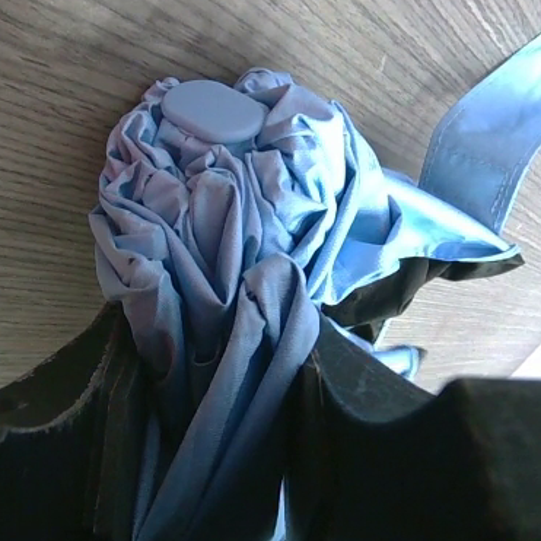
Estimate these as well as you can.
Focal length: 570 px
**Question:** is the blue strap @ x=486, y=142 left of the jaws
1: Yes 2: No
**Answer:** 2

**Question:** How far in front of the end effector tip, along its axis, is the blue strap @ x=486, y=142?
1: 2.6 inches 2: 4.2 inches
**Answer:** 1

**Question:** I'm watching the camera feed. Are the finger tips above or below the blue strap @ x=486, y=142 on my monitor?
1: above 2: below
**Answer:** 2

